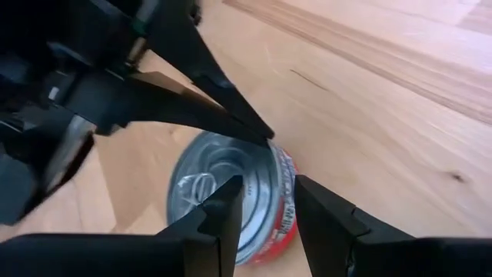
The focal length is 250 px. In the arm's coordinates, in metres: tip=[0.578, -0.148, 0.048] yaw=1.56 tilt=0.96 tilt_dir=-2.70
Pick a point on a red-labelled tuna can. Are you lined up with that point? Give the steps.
Red-labelled tuna can: pixel (260, 186)
Spot straight below the gripper: (283, 191)
Error right in the picture ≈ -0.012 m
Error up in the picture ≈ 0.004 m
Picture right, in the arm's axes = (cos(yaw), sin(yaw)) = (cos(1.56), sin(1.56)) = (0.011, 1.000)
Picture up, in the arm's axes = (-sin(yaw), cos(yaw)) = (-1.000, 0.011)
Move = error right × picture right + error up × picture up = -0.012 × (0.011, 1.000) + 0.004 × (-1.000, 0.011) = (-0.004, -0.012) m
New position = tip + move = (0.578, -0.148) + (-0.004, -0.012) = (0.574, -0.160) m
Length of the move = √((-0.004)² + (-0.012)²) = 0.013 m
Lined up (within 0.02 m)? 0.013 < 0.02, so yes
